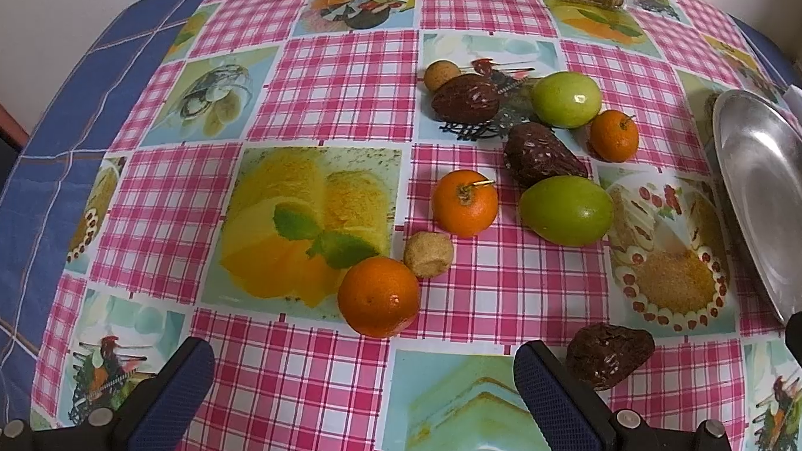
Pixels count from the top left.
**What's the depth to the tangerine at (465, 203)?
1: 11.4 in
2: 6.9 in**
2

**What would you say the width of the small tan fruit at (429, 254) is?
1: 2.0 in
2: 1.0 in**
2

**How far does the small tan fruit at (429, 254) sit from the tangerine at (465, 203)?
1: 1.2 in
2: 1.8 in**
1

